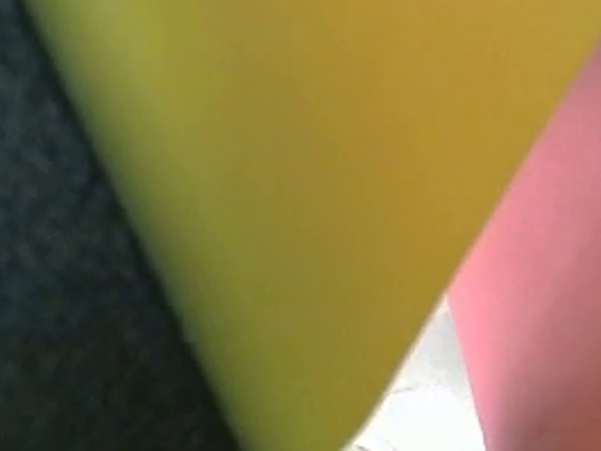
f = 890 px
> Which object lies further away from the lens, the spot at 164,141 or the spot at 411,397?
The spot at 411,397
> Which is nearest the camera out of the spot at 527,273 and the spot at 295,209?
The spot at 295,209
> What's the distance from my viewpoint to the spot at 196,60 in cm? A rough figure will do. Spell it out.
Three centimetres
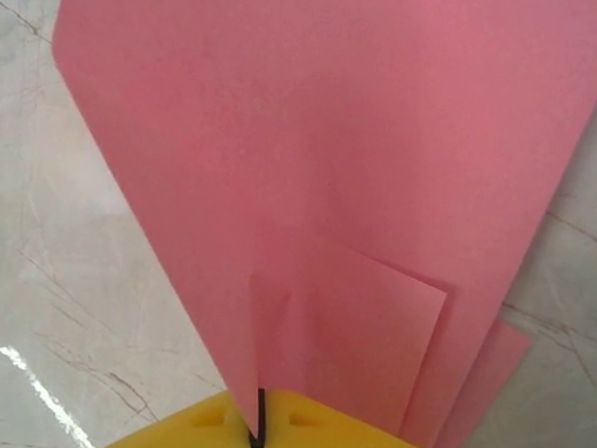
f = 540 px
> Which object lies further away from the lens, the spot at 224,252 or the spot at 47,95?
The spot at 47,95
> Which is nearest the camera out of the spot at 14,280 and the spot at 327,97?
The spot at 327,97
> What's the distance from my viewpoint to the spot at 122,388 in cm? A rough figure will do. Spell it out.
Thirteen centimetres
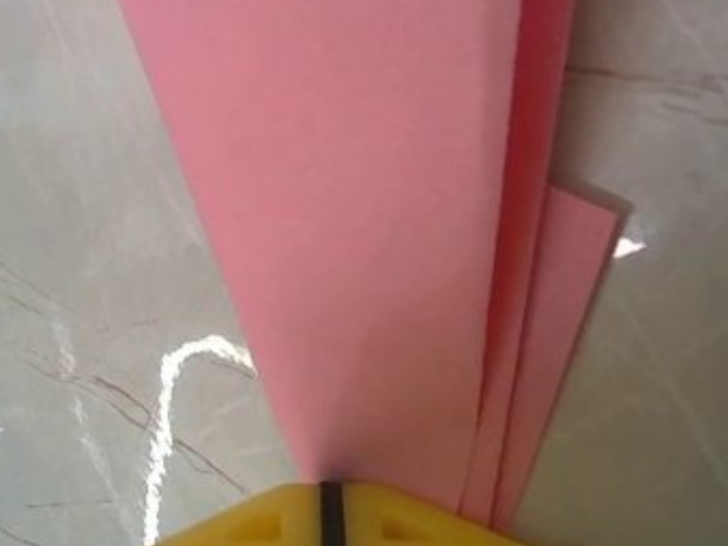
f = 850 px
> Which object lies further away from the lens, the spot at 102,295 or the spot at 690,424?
The spot at 102,295
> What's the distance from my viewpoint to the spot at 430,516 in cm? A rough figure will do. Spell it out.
Eight centimetres
